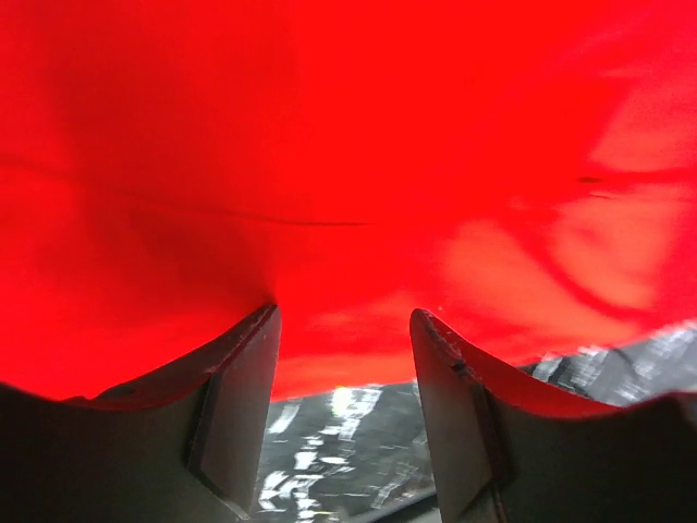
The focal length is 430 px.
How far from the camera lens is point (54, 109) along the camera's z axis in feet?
0.32

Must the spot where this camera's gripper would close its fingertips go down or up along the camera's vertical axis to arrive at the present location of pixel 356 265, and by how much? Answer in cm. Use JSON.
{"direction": "up", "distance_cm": 1.9}

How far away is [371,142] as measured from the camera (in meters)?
0.14

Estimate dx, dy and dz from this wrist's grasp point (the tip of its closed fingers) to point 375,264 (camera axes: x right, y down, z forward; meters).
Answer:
(0.012, -0.020, 0.018)

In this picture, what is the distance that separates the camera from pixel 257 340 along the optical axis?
0.12 metres

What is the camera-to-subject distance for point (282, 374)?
0.18 meters

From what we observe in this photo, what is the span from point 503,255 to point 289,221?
10.5 cm

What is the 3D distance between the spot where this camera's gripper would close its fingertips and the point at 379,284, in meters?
0.03

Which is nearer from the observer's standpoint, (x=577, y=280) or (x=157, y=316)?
(x=157, y=316)

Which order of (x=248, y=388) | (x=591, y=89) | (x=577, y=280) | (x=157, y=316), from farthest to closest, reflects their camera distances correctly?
(x=577, y=280), (x=591, y=89), (x=157, y=316), (x=248, y=388)

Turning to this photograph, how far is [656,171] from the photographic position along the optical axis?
211mm

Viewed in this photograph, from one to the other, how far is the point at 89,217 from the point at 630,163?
0.22 m

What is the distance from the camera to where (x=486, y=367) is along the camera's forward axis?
0.09 meters

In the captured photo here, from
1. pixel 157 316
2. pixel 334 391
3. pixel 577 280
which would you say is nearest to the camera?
pixel 157 316

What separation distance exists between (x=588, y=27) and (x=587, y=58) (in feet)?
0.04

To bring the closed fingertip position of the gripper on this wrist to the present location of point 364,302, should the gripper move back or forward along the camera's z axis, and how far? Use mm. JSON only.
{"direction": "forward", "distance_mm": 27}

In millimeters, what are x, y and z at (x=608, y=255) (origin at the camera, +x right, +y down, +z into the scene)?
(143, -6, 233)

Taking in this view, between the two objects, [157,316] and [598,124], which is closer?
[157,316]

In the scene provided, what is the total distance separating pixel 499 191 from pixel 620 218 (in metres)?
0.09

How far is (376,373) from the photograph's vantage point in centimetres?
20.6

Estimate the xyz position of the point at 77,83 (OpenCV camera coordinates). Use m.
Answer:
(-0.063, -0.042, 0.097)

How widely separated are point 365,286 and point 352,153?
0.06m

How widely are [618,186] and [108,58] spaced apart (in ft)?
0.71

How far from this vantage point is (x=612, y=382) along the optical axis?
36.0 centimetres

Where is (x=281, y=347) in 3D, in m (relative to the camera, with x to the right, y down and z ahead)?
(-0.027, 0.033, 0.170)

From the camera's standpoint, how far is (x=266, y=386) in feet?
0.44

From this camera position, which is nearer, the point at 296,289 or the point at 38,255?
the point at 38,255
